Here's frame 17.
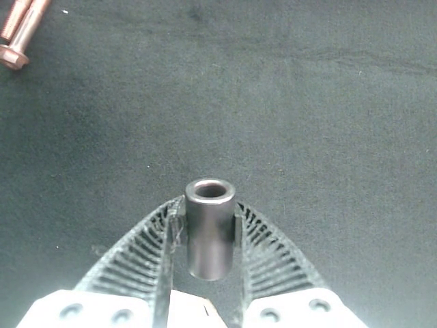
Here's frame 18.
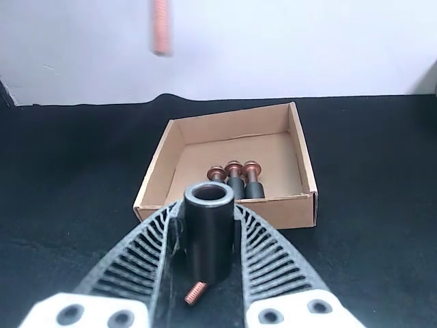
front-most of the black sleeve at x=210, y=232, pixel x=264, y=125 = black sleeve at x=210, y=232
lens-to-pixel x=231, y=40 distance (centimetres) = 42.9
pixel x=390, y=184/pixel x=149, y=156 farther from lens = pixel x=149, y=156
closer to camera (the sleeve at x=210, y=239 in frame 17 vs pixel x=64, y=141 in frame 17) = sleeve at x=210, y=239 in frame 17
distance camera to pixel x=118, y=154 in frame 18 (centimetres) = 42.6
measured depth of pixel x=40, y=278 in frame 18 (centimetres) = 28.4
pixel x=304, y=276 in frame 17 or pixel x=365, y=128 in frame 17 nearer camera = pixel x=304, y=276 in frame 17
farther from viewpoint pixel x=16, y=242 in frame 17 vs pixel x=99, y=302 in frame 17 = pixel x=16, y=242 in frame 17
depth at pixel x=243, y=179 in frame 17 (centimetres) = 25.0
